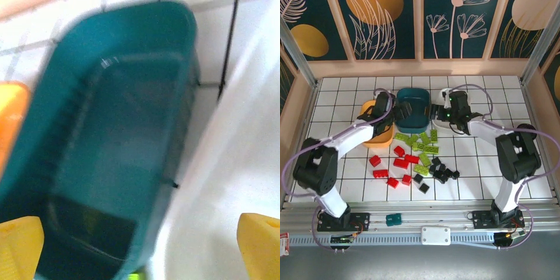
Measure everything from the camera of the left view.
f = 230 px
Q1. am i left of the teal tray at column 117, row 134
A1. no

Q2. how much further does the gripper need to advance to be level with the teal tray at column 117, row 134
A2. The teal tray at column 117, row 134 is 16 cm ahead.

